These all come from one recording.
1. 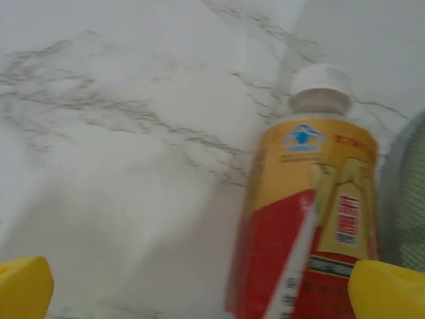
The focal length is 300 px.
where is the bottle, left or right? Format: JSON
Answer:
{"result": "right"}
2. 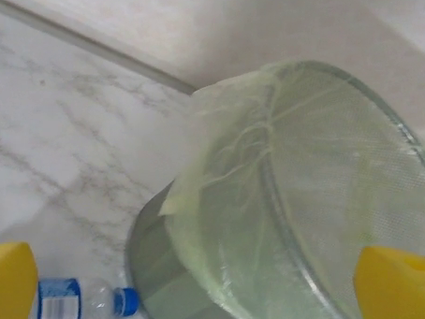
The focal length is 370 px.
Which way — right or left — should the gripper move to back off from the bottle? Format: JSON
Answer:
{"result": "right"}
